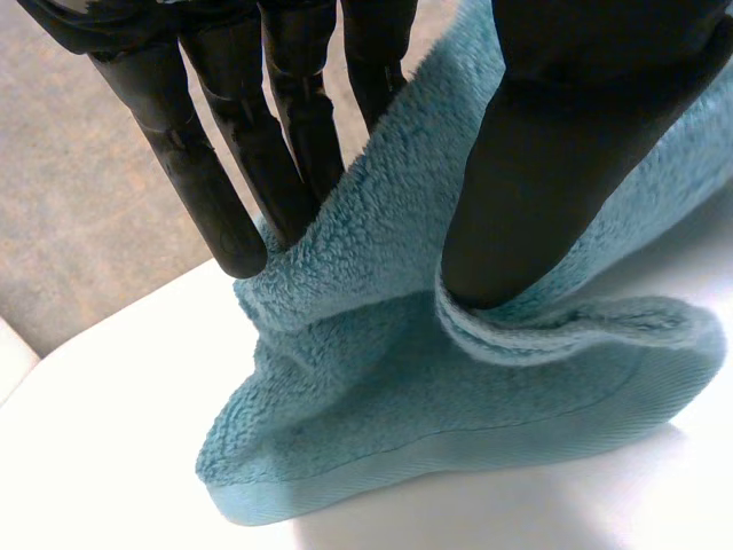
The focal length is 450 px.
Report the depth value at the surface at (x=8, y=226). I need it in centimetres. 59.8 centimetres.
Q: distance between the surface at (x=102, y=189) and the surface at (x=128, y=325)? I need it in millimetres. 200 millimetres.
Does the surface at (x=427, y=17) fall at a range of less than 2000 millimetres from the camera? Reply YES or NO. YES.
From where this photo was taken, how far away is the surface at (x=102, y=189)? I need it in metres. 0.621 metres.
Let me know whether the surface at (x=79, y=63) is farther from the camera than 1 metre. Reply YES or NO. NO.
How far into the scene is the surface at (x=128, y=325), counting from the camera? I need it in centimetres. 57.6 centimetres.
